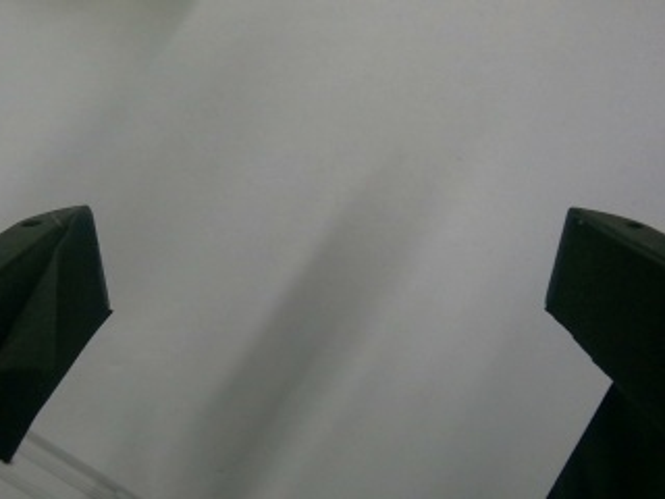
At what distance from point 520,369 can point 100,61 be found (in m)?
0.199

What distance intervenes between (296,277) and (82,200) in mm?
84

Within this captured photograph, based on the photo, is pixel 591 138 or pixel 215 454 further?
pixel 591 138

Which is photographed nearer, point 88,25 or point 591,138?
point 88,25

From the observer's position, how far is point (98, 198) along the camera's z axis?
16.1 cm

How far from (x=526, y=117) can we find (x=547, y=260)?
0.189 feet

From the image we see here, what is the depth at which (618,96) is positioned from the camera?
18.8 centimetres

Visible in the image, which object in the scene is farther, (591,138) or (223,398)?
(591,138)

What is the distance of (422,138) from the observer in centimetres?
17.8

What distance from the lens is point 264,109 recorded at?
0.171 meters

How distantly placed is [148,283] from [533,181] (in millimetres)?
154

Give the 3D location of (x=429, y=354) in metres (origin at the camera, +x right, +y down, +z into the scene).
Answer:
(0.037, 0.040, 0.174)

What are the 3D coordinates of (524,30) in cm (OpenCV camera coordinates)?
(7.7, -8.8, 18.5)

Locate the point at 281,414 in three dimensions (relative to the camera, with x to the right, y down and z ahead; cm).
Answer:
(-1.9, 6.1, 16.6)

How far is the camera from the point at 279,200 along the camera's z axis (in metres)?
0.170

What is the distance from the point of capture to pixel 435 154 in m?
0.178

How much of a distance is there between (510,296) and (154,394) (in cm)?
14.0

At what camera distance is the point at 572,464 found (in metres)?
0.178

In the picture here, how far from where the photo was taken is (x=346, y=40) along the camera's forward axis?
17.6 centimetres

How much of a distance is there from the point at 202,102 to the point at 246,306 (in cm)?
7.9

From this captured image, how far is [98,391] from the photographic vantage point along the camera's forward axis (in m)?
0.159
